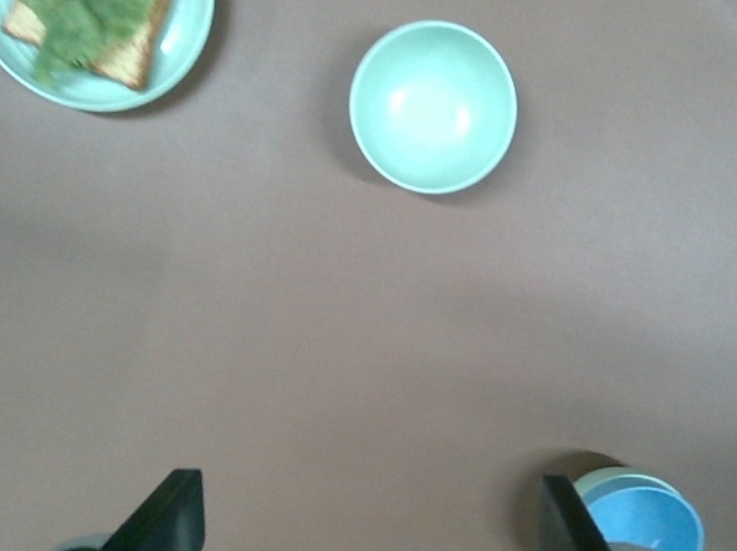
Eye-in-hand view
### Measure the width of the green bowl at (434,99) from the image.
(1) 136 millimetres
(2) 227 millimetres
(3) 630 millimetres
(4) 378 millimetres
(1) 136 millimetres

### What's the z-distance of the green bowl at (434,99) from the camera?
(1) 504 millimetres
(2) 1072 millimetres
(1) 504 millimetres

